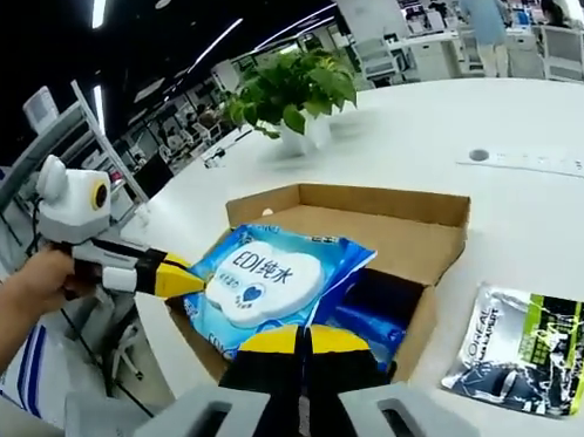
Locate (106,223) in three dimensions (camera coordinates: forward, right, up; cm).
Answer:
(21.1, -20.0, -0.5)

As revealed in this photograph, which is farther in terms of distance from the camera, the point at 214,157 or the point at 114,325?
the point at 114,325

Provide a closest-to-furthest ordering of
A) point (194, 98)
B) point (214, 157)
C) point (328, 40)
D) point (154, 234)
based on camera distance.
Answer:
1. point (154, 234)
2. point (214, 157)
3. point (328, 40)
4. point (194, 98)

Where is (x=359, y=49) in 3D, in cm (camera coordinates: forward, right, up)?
(261.2, 85.8, 222.5)

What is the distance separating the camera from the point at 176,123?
19.064 ft

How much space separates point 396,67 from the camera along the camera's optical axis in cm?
245.6

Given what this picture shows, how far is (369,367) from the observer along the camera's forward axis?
0.070 metres

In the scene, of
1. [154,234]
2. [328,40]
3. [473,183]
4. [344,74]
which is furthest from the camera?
[328,40]

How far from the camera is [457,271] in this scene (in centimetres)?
23.2

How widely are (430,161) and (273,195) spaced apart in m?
0.298

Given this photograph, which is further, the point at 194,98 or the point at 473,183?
the point at 194,98

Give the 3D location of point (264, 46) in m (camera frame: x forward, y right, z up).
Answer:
(5.310, -0.776, 4.502)

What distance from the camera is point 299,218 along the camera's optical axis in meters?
0.380

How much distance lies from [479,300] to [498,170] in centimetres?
24.4

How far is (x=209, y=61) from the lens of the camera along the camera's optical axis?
542.6 cm

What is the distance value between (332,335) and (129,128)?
7213mm

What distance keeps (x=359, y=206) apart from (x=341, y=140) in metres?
0.356

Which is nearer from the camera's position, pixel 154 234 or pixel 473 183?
pixel 473 183

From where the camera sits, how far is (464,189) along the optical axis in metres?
0.311

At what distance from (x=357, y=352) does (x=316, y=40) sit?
652.5cm

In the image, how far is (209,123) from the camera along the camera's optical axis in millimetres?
5181

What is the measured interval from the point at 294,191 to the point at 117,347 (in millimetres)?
2039

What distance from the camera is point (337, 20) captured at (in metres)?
4.217
